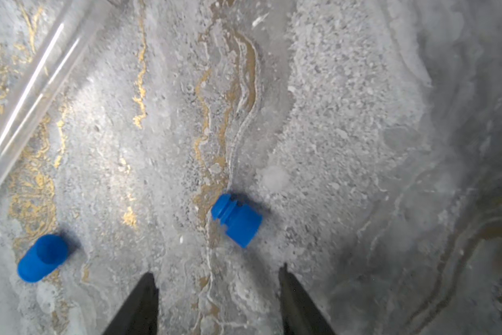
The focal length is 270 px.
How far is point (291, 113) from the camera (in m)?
0.121
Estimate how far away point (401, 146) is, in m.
0.119
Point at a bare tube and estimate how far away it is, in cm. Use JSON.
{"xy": [87, 8], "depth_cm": 12.2}
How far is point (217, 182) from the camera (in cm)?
12.8
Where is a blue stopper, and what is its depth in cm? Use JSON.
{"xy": [46, 255], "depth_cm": 13.0}
